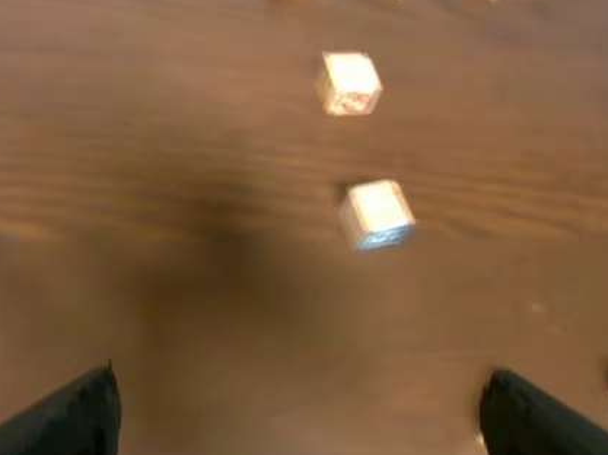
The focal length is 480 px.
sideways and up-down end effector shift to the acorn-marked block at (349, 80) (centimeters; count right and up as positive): 3.2, 1.8
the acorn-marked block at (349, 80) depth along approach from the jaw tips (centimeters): 27.0
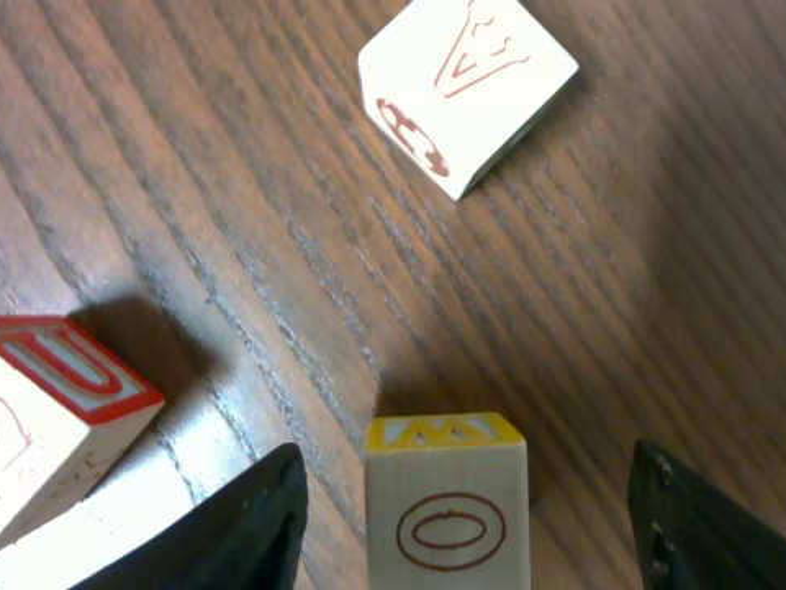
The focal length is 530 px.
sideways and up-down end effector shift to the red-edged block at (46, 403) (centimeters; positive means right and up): -6.7, 1.9
